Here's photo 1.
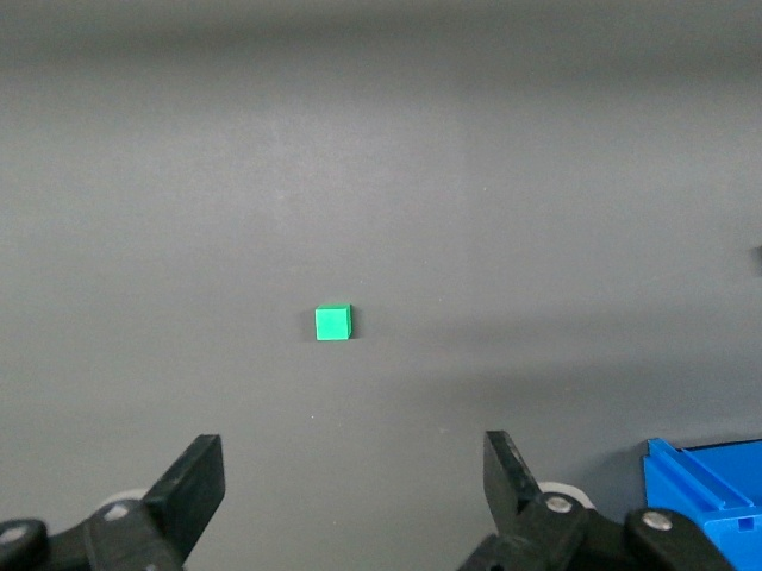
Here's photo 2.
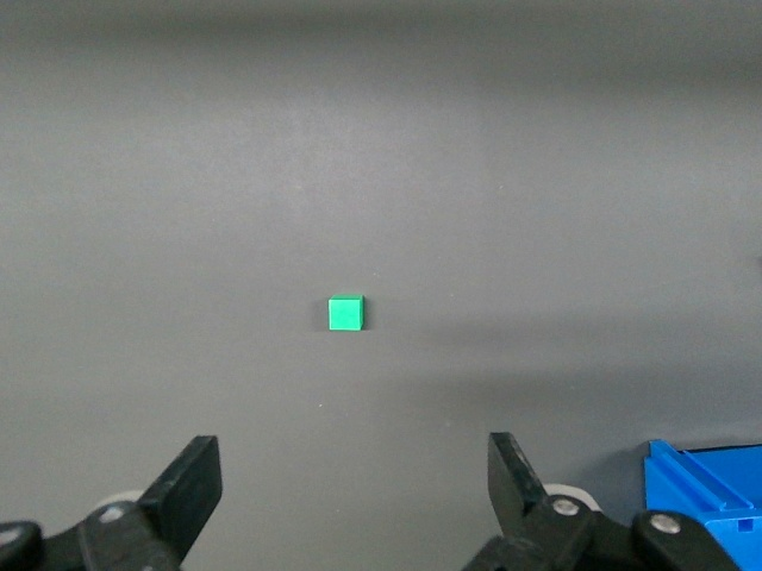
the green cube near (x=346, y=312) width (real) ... 4.3 centimeters
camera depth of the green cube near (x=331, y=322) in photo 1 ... 52.8 centimeters
